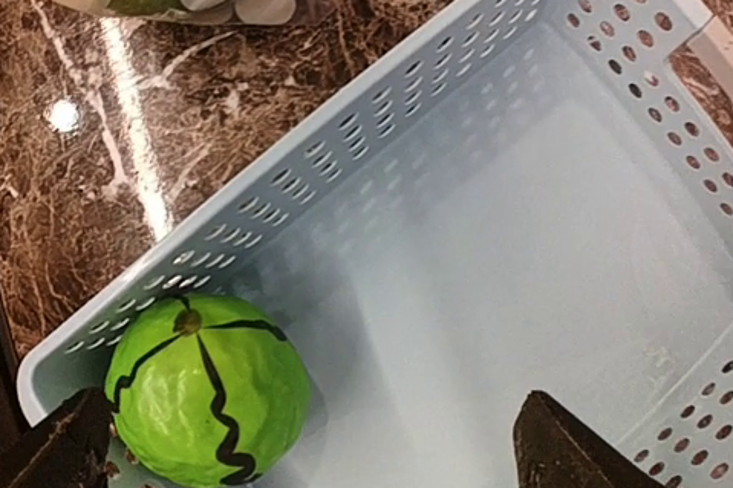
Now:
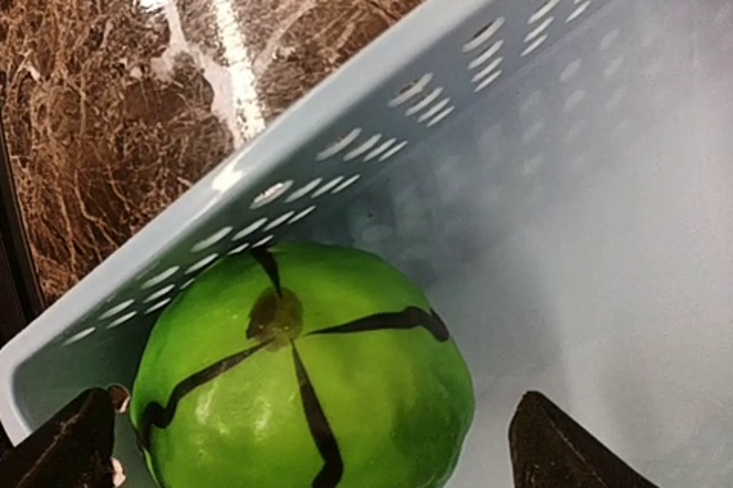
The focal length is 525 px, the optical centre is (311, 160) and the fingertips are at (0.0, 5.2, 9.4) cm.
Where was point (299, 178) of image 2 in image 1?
[197, 250]
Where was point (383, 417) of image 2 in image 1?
[245, 370]
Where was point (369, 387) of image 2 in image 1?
[237, 354]
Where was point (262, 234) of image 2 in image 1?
[179, 289]
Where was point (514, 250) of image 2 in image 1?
[337, 299]
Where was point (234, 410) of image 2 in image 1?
[168, 369]
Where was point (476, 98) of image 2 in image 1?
[305, 208]
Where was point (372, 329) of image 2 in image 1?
[238, 327]
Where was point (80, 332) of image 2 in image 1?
[74, 345]
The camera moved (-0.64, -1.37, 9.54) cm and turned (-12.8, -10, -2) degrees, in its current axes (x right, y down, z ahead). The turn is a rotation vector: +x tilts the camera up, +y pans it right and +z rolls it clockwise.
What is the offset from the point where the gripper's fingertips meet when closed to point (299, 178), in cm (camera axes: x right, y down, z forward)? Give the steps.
Same point in image 1: (197, 250)
Lens distortion: small
Corrected for the turn = (197, 250) rotated by (12.8, 10, 2) degrees = (291, 129)
Disparity in y = 129 − 178 = -49 px
Pixels from centre = 129 − 160 = -31 px
Depth = (focal length × move down − pixels from centre × move ahead) ÷ disparity = (525 × (-1.37) − (-31) × 9.54) ÷ (-49) = (-719.25 − (-295.74)) ÷ (-49) = -423.51 ÷ (-49) = 8.6 cm
Right of the camera = (x − centre x) × depth ÷ focal length = (299 − 311) × 8.6 ÷ 525 = -0.2 cm
Down from the camera = (y − centre y) × depth ÷ focal length = (178 − 160) × 8.6 ÷ 525 = 0.3 cm
Offset = (right, down, depth) − fingertips = (-0.2, 0.3, 8.6) − (0.0, 5.2, 9.4) = (-0.2, -4.9, -0.8) cm
Is that point where the fingertips would close? no
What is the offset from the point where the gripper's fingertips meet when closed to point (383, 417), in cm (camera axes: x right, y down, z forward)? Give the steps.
Same point in image 1: (245, 370)
Lens distortion: large, but it has little effect on this depth
Corrected for the turn = (245, 370) rotated by (12.8, 10, 2) degrees = (334, 241)
Disparity in y = 241 − 417 = -176 px
Pixels from centre = 241 − 160 = 81 px
Depth = (focal length × move down − pixels from centre × move ahead) ÷ disparity = (525 × (-1.37) − 81 × 9.54) ÷ (-176) = (-719.25 − 772.74) ÷ (-176) = -1491.99 ÷ (-176) = 8.5 cm
Right of the camera ≈ 1.3 cm
Down from the camera ≈ 4.5 cm
Offset = (right, down, depth) − fingertips = (1.3, 4.5, 8.5) − (0.0, 5.2, 9.4) = (1.3, -0.7, -0.9) cm
Is that point where the fingertips would close? yes
